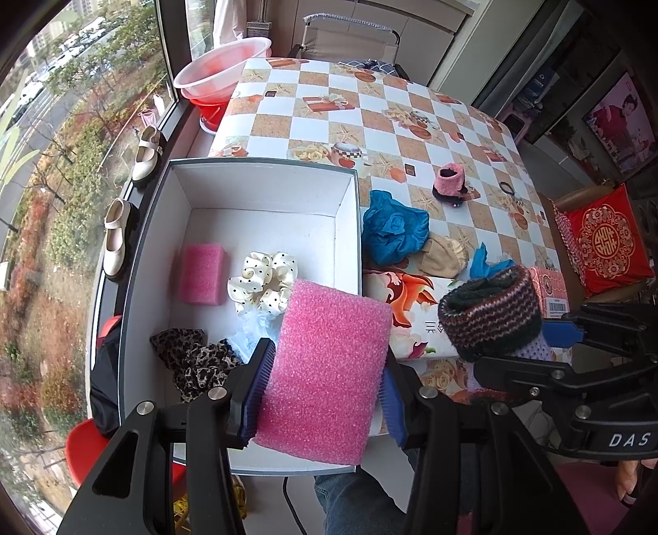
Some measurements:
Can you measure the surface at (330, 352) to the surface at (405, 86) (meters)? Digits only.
0.676
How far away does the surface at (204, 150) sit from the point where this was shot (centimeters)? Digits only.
96.2
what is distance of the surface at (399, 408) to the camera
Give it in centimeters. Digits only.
7.4
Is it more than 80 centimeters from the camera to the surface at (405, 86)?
nope
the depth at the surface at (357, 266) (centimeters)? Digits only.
21.7
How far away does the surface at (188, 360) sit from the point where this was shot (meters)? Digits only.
0.222
